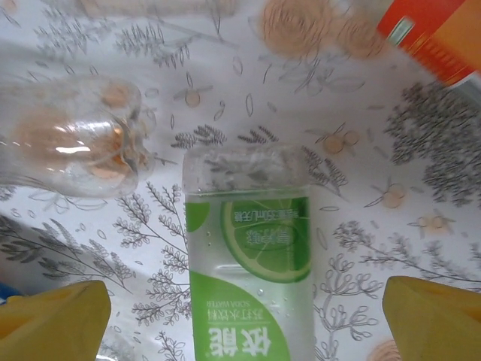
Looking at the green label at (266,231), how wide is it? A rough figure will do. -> roughly 4 cm
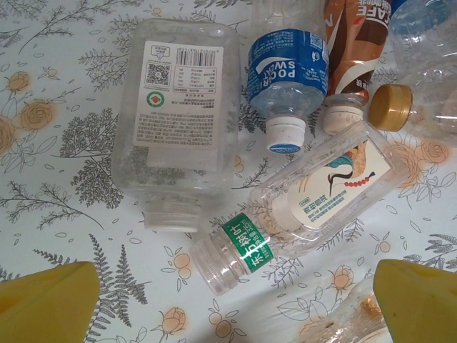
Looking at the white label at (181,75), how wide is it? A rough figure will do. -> roughly 6 cm
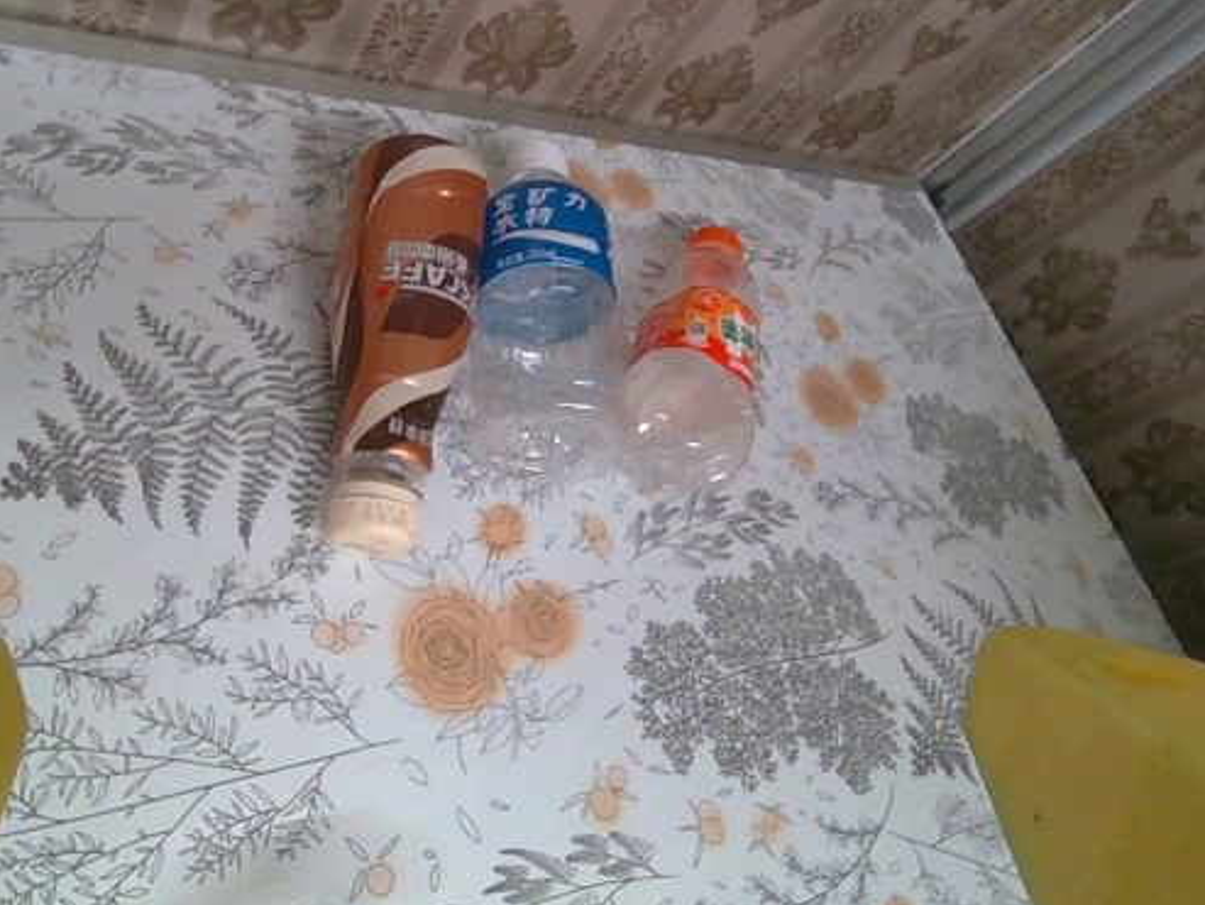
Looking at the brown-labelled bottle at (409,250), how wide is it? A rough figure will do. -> roughly 5 cm
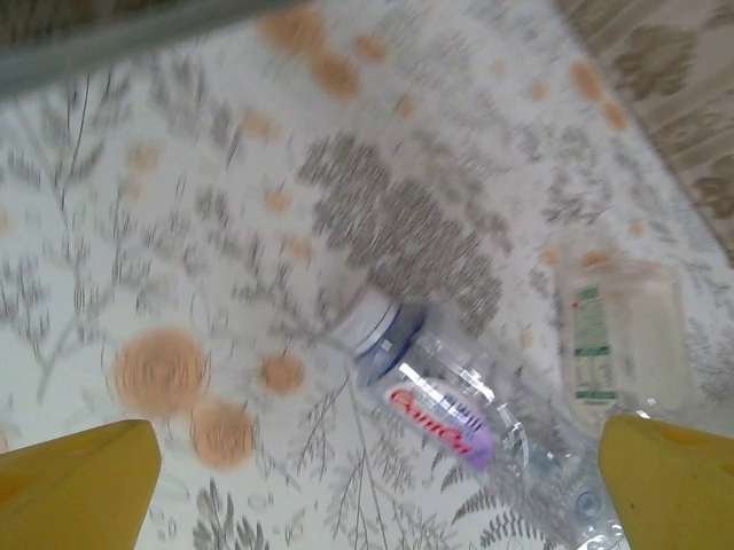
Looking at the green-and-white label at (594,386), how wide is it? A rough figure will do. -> roughly 2 cm
